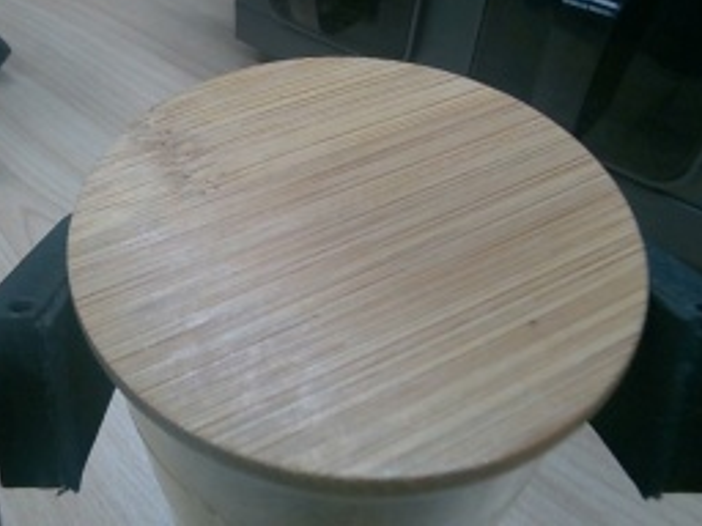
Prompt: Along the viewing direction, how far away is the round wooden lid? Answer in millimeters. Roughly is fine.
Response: 67 mm

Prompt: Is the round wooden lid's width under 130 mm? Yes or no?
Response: yes

